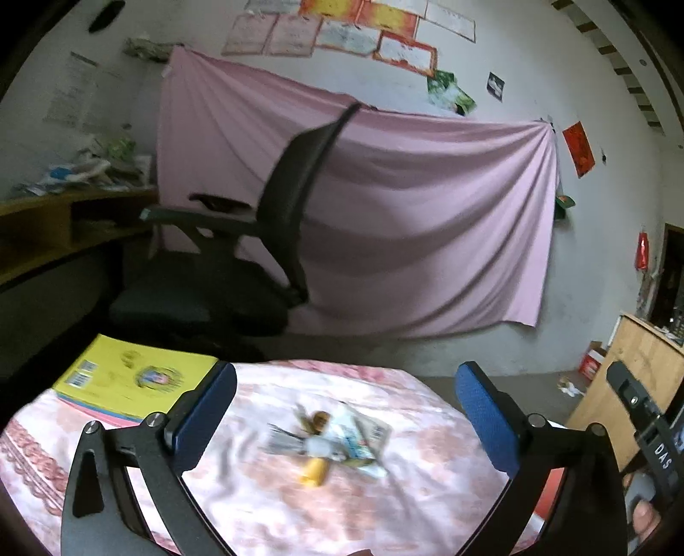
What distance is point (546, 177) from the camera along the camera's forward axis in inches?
37.95

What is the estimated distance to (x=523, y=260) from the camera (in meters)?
1.097

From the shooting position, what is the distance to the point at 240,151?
0.796 meters

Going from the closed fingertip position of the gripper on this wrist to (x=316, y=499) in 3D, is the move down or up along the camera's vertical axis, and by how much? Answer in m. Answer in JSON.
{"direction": "down", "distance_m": 0.145}

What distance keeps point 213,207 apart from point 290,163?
14.55 inches

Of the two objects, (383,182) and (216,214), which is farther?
(383,182)

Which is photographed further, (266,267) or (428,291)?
(428,291)

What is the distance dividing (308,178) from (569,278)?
5.644 ft

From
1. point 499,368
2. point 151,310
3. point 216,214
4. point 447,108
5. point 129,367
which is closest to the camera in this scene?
point 129,367

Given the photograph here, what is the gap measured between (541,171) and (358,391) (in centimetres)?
138.9

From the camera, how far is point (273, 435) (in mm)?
196

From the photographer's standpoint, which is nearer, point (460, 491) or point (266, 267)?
point (460, 491)

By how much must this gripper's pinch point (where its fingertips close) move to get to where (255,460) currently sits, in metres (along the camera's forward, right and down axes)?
(0.066, -0.082, 0.125)

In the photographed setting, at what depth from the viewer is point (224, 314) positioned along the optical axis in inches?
17.10

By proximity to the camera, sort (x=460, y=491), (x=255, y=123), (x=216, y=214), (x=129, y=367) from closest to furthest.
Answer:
(x=460, y=491) → (x=129, y=367) → (x=216, y=214) → (x=255, y=123)

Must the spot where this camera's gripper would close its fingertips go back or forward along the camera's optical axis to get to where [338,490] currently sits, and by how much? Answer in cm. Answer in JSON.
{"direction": "forward", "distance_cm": 5.4}

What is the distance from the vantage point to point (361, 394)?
30.3 centimetres

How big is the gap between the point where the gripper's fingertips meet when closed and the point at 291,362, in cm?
27.0

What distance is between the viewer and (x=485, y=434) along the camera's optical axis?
72 millimetres

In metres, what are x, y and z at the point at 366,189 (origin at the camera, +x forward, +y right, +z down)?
(0.937, 0.087, -0.375)

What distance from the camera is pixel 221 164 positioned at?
0.799 meters

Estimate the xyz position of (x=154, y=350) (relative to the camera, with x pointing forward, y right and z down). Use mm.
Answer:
(292, -265, 86)

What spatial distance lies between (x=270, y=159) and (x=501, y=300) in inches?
48.19

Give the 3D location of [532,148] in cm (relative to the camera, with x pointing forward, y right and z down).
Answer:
(93.5, 96.2, -71.8)

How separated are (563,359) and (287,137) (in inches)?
90.38

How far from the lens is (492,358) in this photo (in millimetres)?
1315

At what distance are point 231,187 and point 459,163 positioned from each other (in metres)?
0.908
